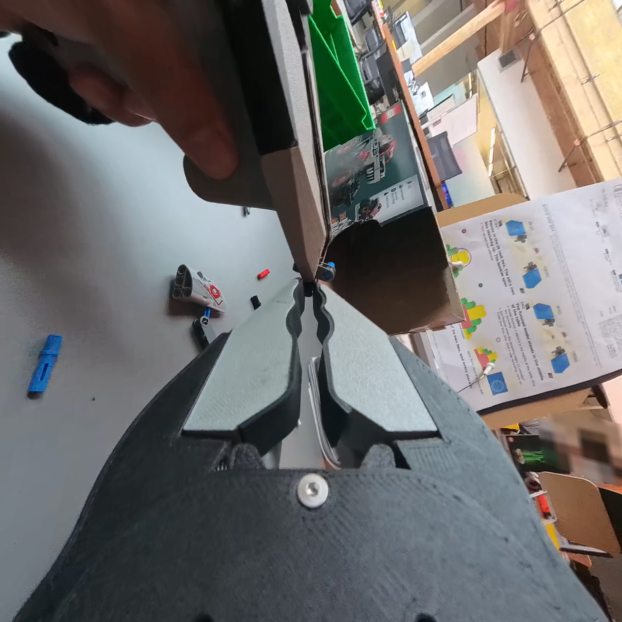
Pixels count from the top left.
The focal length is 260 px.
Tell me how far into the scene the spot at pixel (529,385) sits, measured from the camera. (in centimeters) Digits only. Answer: 39.1
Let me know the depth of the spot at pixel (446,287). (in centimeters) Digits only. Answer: 30.7
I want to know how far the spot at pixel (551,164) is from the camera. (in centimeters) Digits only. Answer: 492.7
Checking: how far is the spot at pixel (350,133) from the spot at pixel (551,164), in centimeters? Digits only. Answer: 687.7
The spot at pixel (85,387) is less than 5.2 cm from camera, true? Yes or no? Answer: No
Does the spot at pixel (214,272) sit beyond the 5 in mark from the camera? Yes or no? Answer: Yes
